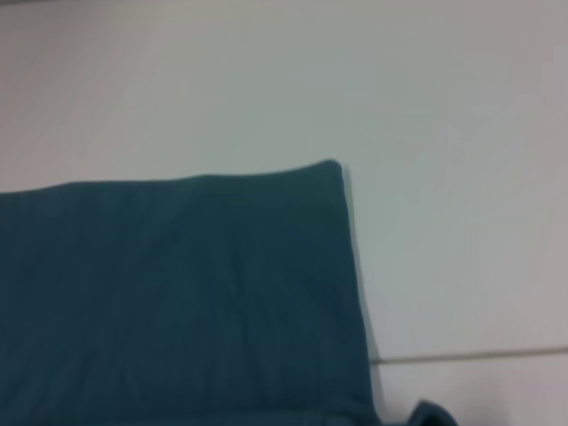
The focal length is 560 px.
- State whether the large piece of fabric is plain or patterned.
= Plain, with no visible pattern
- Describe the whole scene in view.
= A dark teal piece of cloth lies flat on a pale, smooth surface, filling much of the lower left of the view. A thin dark line crosses the pale surface at the lower right, and a small dark object pokes in at the bottom edge. The picture is slightly blurry and dimly lit.
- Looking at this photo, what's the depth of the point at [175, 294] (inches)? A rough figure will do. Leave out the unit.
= 14
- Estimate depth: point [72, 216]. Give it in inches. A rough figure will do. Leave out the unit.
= 17
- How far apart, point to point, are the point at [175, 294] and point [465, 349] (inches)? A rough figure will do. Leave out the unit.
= 7
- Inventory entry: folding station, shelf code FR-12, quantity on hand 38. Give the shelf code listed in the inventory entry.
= FR-12
